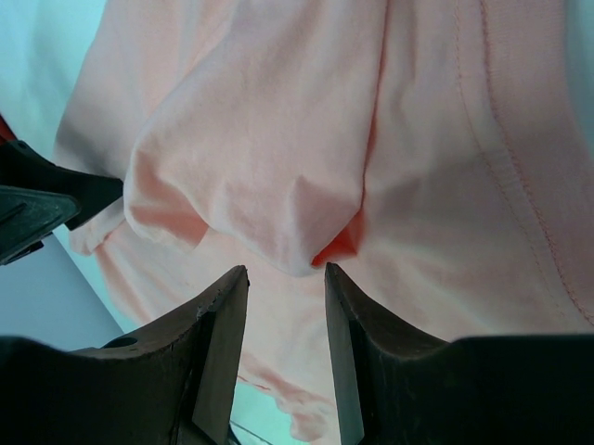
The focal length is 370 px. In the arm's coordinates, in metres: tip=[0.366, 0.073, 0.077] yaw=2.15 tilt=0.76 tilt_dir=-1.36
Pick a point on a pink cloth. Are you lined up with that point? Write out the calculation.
Pink cloth: pixel (396, 141)
Where the gripper would land if it went straight down: (341, 229)
Gap right in the picture ≈ 0.020 m
Gap up in the picture ≈ 0.048 m
Picture right, in the arm's axes = (cos(yaw), sin(yaw)) = (cos(2.15), sin(2.15)) = (-0.547, 0.837)
Picture up, in the arm's axes = (-sin(yaw), cos(yaw)) = (-0.837, -0.547)
Move = gap right · picture right + gap up · picture up = 0.020 · (-0.547, 0.837) + 0.048 · (-0.837, -0.547) = (-0.051, -0.010) m
New position = tip + move = (0.366, 0.073) + (-0.051, -0.010) = (0.315, 0.063) m
Length of the move = √((-0.051)² + (-0.010)²) = 0.052 m
Lined up (within 0.02 m)? 0.052 ≥ 0.02, so no
